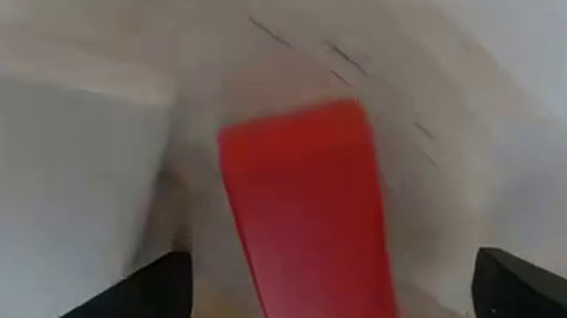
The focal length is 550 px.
[request] distance from camera to the red block at <313, 271>? Use a full sentence.
[reply] The estimated depth of the red block at <313, 271> from the camera is 0.097 meters.
[request] In the wrist-mounted camera's picture, how far above or below the tool's aim does the red block at <313, 271> appear? Use a full sentence.
[reply] According to the wrist camera, the red block at <313, 271> sits relative to the claw's center line at 0.007 meters up.
[request] How big is the sideways gap from the hand to the red block at <313, 271>, and which way? Use a full sentence.
[reply] I need to move sideways to line up with the red block at <313, 271>, and the move is 0.005 meters to the left.
